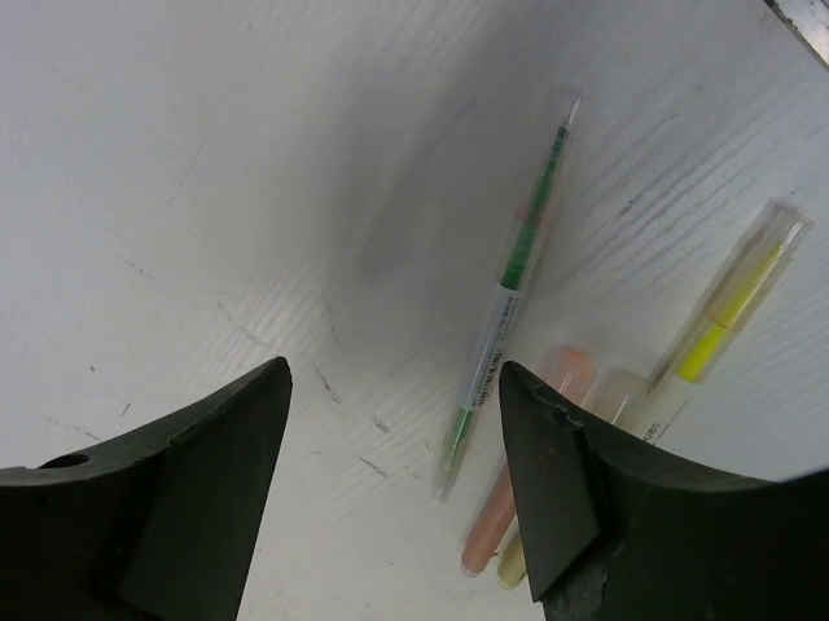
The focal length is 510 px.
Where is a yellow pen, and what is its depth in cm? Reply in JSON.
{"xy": [764, 259], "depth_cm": 13.6}
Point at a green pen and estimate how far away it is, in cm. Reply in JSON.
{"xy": [527, 238], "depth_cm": 14.6}
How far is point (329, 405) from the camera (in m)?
0.195
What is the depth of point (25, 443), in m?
0.247
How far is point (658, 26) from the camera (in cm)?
11.5
